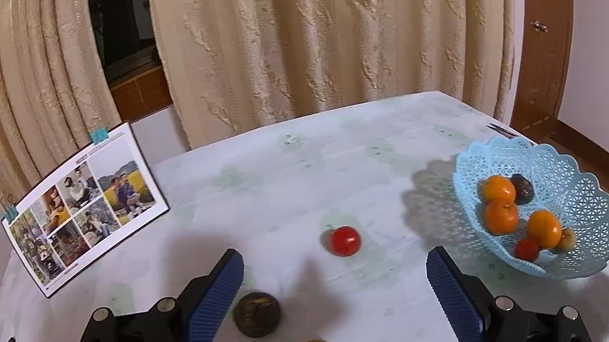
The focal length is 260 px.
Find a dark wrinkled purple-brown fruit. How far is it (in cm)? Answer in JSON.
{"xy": [524, 188], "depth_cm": 24.5}
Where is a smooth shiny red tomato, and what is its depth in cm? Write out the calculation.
Location: (345, 241)
Endpoints: (329, 241), (361, 241)
Size in the image = 361 - 329 = 32 px
Actual size ~ 2.9 cm
Distance = focal length * actual size / size in the image = 260 * 2.9 / 32 = 23.6 cm
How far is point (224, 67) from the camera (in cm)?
52.9
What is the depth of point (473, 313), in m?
0.066
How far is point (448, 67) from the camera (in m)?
0.770
